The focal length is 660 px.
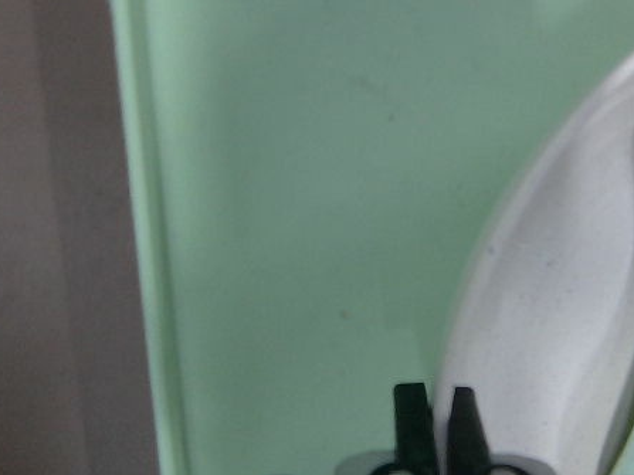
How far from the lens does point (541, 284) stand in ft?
0.572

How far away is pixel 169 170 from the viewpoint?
174mm

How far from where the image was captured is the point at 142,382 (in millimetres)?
183

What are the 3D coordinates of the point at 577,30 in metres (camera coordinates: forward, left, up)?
(0.194, -0.079, 0.063)

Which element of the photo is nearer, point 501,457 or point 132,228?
point 501,457

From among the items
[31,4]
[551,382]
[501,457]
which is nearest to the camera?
[501,457]

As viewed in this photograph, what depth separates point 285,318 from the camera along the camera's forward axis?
189mm

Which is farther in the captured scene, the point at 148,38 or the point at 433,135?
the point at 433,135

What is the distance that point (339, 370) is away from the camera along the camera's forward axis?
197mm

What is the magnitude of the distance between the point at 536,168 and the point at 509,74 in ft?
0.118

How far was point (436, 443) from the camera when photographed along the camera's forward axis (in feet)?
0.410

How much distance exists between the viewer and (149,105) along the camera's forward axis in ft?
0.556

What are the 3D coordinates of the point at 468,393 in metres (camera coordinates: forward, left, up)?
(0.140, -0.032, -0.033)

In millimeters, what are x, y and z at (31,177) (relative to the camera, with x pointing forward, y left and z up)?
(167, 69, 15)

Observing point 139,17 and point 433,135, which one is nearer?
point 139,17

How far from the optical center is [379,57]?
18.1 centimetres

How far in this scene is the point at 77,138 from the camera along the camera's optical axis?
0.167 meters

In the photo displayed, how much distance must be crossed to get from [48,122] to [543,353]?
0.140m

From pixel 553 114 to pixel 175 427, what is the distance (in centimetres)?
14.3

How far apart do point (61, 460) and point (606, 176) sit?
16.2cm

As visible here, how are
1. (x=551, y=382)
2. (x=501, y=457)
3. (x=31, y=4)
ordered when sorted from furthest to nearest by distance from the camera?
(x=551, y=382), (x=31, y=4), (x=501, y=457)
